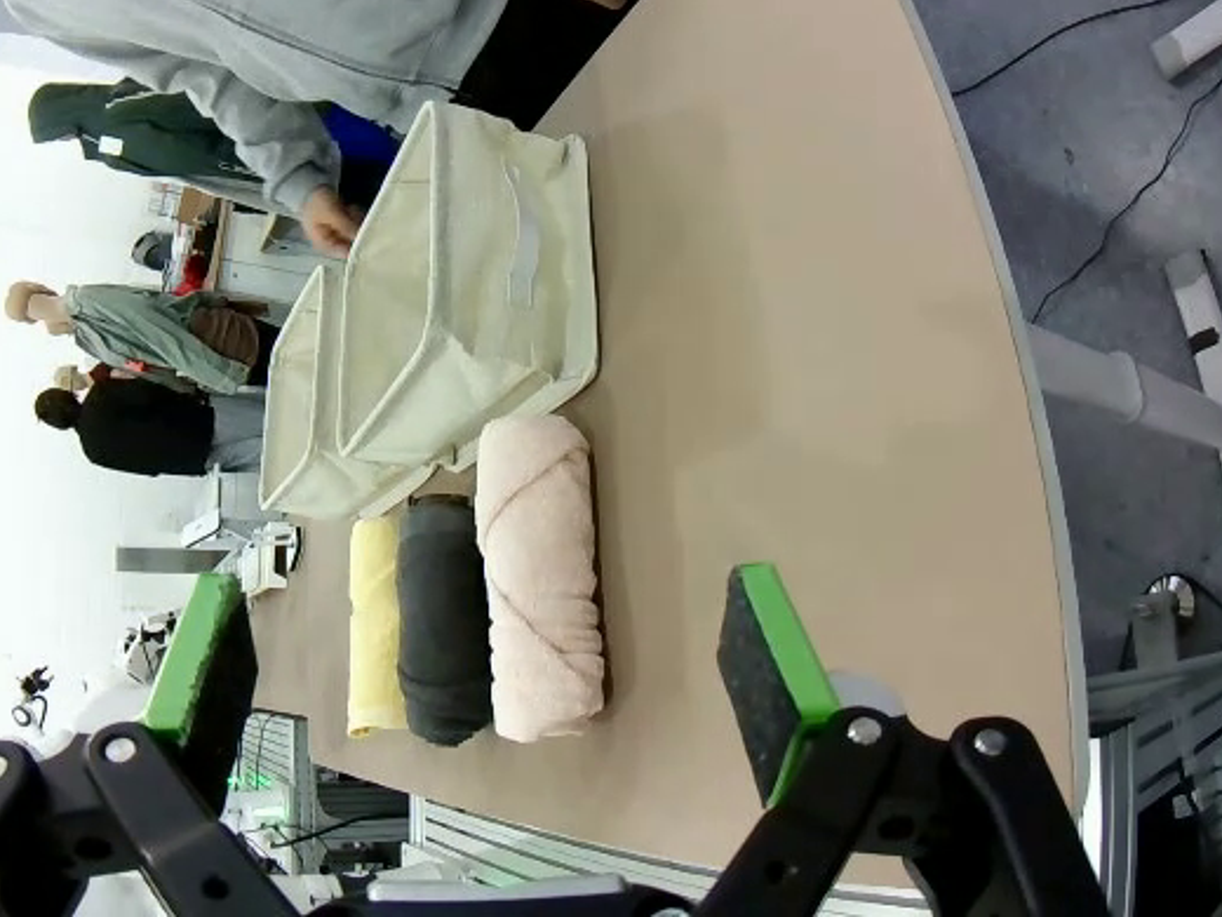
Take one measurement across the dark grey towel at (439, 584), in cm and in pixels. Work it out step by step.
Actual size ≈ 20.4 cm
Edges: (436, 499), (447, 743)
Size in the image = √((447 - 436)² + (743 - 499)²) = 244 px
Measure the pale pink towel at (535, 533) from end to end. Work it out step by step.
Actual size ≈ 21.0 cm
Edges: (527, 416), (550, 735)
Size in the image = √((550 - 527)² + (735 - 416)²) = 320 px
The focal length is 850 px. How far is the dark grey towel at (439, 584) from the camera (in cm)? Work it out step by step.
Distance from the camera = focal length × actual size / size in the image = 850 × 20.4 / 244 = 71.1 cm
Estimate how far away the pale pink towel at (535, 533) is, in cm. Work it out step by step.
Distance from the camera = focal length × actual size / size in the image = 850 × 21.0 / 320 = 55.8 cm
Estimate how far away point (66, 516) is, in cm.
445.4
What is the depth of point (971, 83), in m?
1.271
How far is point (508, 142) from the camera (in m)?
0.650
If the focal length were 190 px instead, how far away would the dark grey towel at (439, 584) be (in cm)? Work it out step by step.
Distance from the camera = focal length × actual size / size in the image = 190 × 20.4 / 244 = 15.9 cm
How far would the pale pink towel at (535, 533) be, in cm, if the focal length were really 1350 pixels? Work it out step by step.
Distance from the camera = focal length × actual size / size in the image = 1350 × 21.0 / 320 = 88.6 cm
